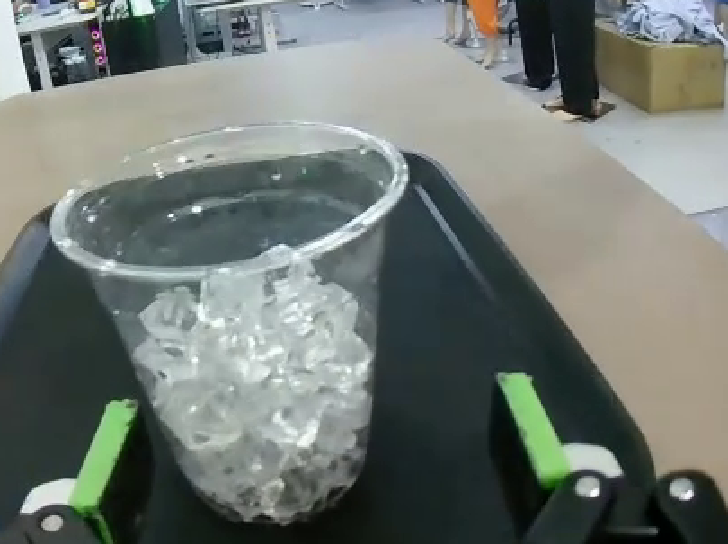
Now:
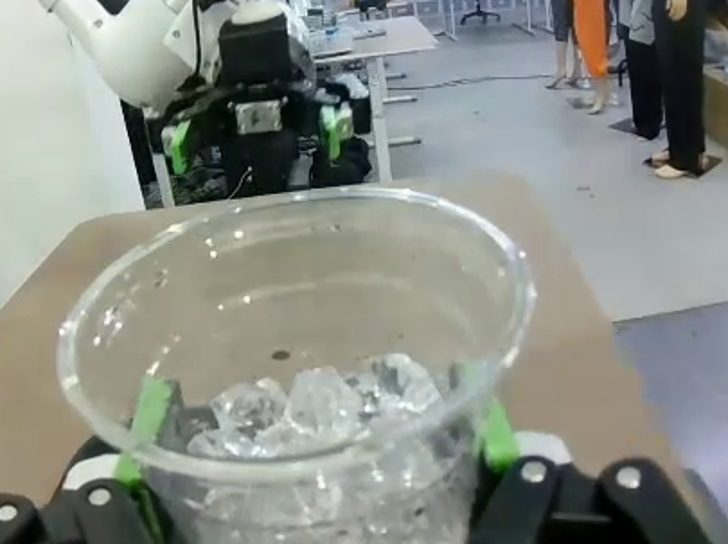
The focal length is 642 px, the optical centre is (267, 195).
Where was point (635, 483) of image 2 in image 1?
on the gripper
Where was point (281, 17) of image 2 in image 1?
out of view
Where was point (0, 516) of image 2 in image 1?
on the gripper
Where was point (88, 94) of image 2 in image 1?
out of view
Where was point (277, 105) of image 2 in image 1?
out of view
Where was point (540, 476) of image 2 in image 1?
on the gripper
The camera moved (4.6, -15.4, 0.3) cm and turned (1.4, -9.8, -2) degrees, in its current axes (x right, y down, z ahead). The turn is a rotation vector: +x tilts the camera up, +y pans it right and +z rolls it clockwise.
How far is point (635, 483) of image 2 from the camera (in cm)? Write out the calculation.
Same point in image 1: it moves with the camera, so can't triangulate
Depth ≈ 8.9 cm
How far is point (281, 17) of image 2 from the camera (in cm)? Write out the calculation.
Same point in image 1: out of view, so can't triangulate
Depth ≈ 46.6 cm
